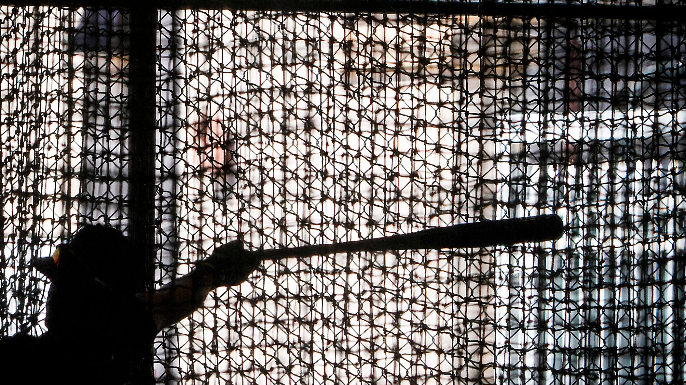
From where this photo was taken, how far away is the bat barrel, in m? 1.61
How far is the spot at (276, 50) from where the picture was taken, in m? 1.80
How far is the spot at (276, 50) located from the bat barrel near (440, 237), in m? 0.62
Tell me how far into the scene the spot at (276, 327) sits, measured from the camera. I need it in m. 1.81
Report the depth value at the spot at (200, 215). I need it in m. 1.78
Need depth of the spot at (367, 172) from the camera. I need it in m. 1.81
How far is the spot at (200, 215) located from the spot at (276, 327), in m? 0.34
